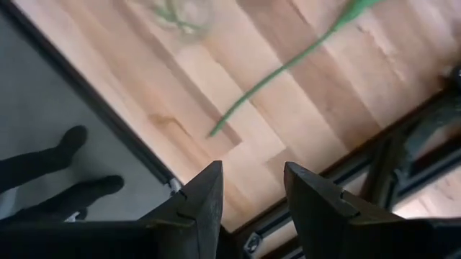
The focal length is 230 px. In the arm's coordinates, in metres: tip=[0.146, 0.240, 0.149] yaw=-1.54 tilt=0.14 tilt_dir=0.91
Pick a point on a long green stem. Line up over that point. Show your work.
Long green stem: pixel (280, 68)
Spot straight below the gripper: (259, 107)
Error right in the picture ≈ 0.021 m
Error up in the picture ≈ 0.043 m
Picture right, in the arm's axes = (cos(yaw), sin(yaw)) = (cos(-1.54), sin(-1.54)) = (0.031, -1.000)
Picture up, in the arm's axes = (-sin(yaw), cos(yaw)) = (1.000, 0.031)
Move = error right * picture right + error up * picture up = 0.021 * (0.031, -1.000) + 0.043 * (1.000, 0.031) = (0.044, -0.020) m
Goal = tip + move = (0.146, 0.240) + (0.044, -0.020) = (0.190, 0.220) m
Distance to move = sqrt(0.044^2 + (-0.020)^2) = 0.048 m
Lined up already (within 0.02 m)? 0.048 >= 0.02, so no
